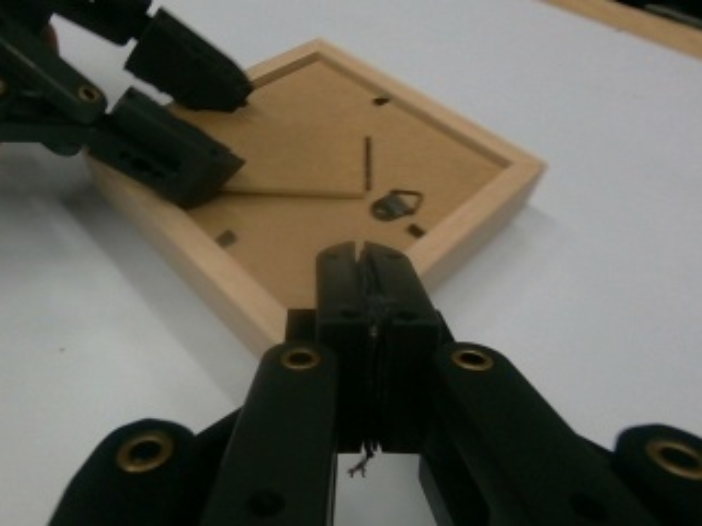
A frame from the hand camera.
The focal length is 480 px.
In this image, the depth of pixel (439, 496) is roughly 2.9 in.
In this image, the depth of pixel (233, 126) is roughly 7.0 in.
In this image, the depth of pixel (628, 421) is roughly 6.0 in.
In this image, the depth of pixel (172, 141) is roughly 5.2 in.
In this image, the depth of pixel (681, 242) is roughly 8.0 in.
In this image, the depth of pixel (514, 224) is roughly 7.9 in.
